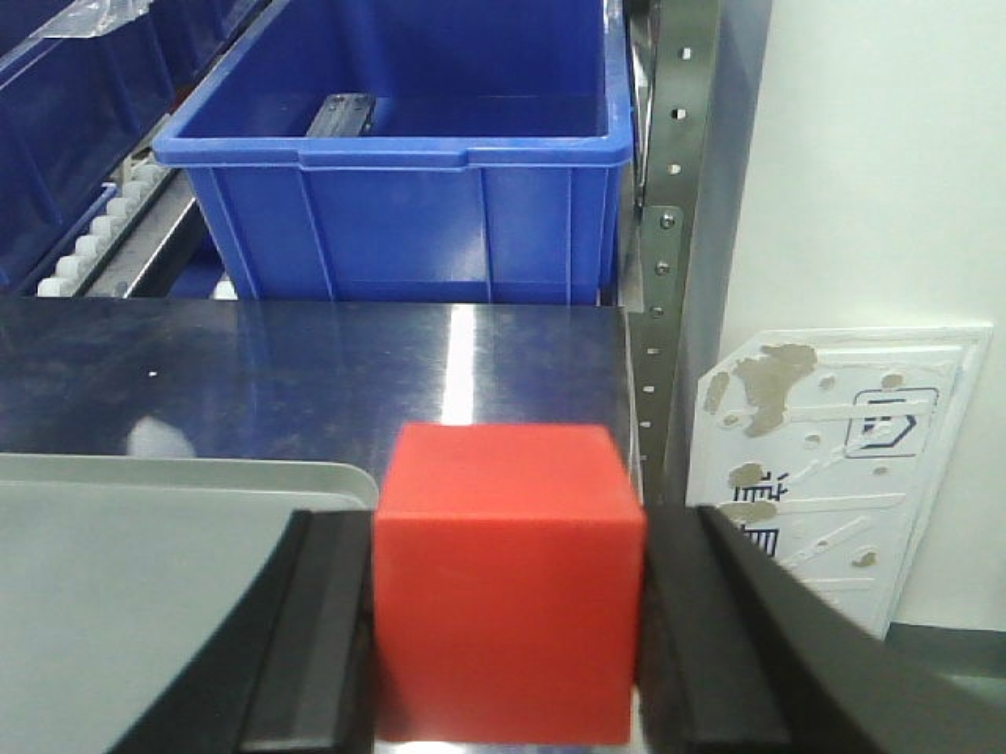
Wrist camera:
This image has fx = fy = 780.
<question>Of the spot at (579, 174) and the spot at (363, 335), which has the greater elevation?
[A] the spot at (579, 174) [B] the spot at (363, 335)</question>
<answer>[A]</answer>
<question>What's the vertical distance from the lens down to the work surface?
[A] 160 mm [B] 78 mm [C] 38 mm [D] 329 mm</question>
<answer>[D]</answer>
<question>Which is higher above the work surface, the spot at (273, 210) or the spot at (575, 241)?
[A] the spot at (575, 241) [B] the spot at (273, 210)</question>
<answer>[B]</answer>
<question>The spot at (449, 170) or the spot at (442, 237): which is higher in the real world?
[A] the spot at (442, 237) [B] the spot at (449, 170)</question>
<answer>[B]</answer>
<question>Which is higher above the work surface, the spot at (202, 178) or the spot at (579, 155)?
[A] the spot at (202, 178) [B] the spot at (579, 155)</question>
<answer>[B]</answer>
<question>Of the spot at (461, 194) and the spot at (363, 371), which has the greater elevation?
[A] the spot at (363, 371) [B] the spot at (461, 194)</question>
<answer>[B]</answer>
